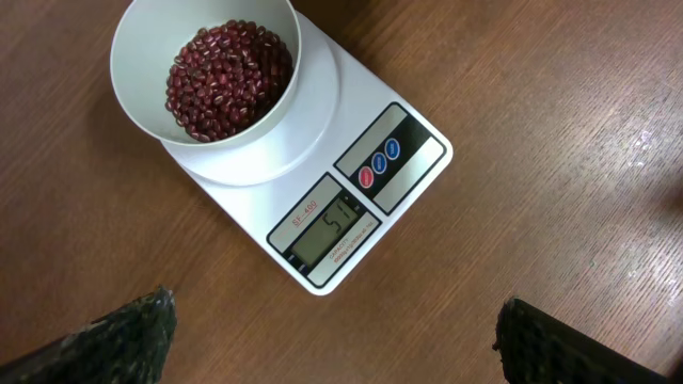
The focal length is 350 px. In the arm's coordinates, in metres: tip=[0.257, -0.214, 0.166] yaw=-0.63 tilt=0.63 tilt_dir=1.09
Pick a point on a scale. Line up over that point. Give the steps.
Scale: pixel (316, 187)
Going straight down, the gripper lands at: (364, 274)
Error right in the image ≈ -0.034 m
Error up in the image ≈ 0.065 m
Image right, in the arm's axes = (cos(yaw), sin(yaw)) = (cos(-0.63), sin(-0.63)) = (0.808, -0.589)
Image up, in the arm's axes = (-sin(yaw), cos(yaw)) = (0.589, 0.808)
Move = error right * image right + error up * image up = -0.034 * (0.808, -0.589) + 0.065 * (0.589, 0.808) = (0.011, 0.073) m
Goal = tip + move = (0.257, -0.214) + (0.011, 0.073) = (0.268, -0.141) m
Distance to move = sqrt(0.011^2 + 0.073^2) = 0.074 m
Lined up before the move (within 0.02 m)? 0.074 >= 0.02, so no
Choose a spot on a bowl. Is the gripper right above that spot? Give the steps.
Bowl: pixel (160, 25)
Going straight down, the gripper lands at: (364, 274)
Error right in the image ≈ -0.127 m
Error up in the image ≈ 0.160 m
Image right, in the arm's axes = (cos(yaw), sin(yaw)) = (cos(-0.63), sin(-0.63)) = (0.808, -0.589)
Image up, in the arm's axes = (-sin(yaw), cos(yaw)) = (0.589, 0.808)
Move = error right * image right + error up * image up = -0.127 * (0.808, -0.589) + 0.160 * (0.589, 0.808) = (-0.008, 0.204) m
Goal = tip + move = (0.257, -0.214) + (-0.008, 0.204) = (0.249, -0.010) m
Distance to move = sqrt((-0.008)^2 + 0.204^2) = 0.204 m
Lined up (within 0.02 m)? 0.204 >= 0.02, so no
